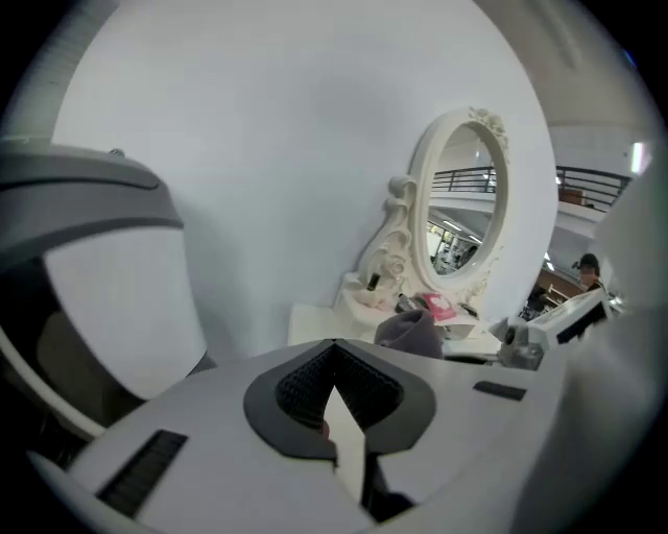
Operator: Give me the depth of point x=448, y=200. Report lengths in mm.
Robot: Maybe 3916 mm.
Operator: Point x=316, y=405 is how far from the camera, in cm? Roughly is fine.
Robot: Around 8 cm.
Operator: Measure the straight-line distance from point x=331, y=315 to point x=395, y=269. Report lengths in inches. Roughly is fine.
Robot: approx 9 in
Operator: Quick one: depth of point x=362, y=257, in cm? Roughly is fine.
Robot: Estimated at 44 cm.
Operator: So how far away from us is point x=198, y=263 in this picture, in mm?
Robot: Roughly 361 mm from the viewpoint.
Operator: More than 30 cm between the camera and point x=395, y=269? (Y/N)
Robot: Y
